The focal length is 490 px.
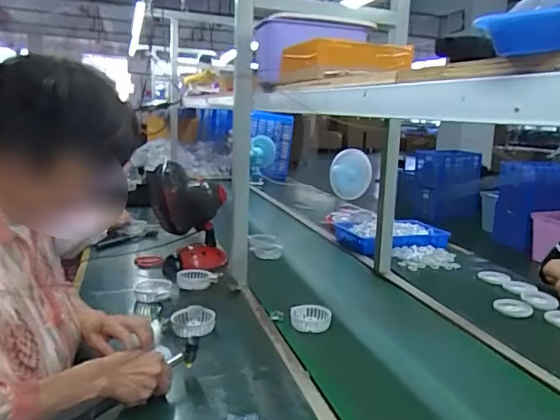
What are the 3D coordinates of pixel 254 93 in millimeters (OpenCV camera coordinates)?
(-65, -302, 1280)

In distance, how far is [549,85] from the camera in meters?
0.359

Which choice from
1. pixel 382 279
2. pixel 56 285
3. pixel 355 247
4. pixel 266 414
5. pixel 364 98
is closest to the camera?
pixel 364 98

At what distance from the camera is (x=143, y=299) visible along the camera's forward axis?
49.48 inches

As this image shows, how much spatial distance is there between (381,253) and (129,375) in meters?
0.996

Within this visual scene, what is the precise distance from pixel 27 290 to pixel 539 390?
0.915m

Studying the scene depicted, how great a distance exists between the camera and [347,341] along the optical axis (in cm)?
106.8

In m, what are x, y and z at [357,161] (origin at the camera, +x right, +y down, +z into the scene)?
(0.381, -0.236, 2.376)

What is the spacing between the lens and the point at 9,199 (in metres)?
0.811

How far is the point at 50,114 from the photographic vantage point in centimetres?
84.4

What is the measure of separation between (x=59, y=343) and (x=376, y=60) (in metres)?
0.753

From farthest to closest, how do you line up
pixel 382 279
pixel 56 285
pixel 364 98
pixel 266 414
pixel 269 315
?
pixel 382 279
pixel 269 315
pixel 56 285
pixel 266 414
pixel 364 98

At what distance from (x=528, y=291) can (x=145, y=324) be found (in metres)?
1.073

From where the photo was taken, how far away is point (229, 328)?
111.7 centimetres

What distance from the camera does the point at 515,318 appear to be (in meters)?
1.233

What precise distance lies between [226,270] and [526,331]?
33.19 inches

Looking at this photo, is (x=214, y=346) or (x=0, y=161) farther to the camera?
(x=214, y=346)

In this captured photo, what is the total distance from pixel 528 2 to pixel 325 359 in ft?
2.749

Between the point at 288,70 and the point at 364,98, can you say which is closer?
the point at 364,98

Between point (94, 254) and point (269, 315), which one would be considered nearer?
point (269, 315)

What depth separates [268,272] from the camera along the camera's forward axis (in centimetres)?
172.5

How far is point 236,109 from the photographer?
146.7cm

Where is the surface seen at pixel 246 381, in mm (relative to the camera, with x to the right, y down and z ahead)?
(-59, 308, 896)
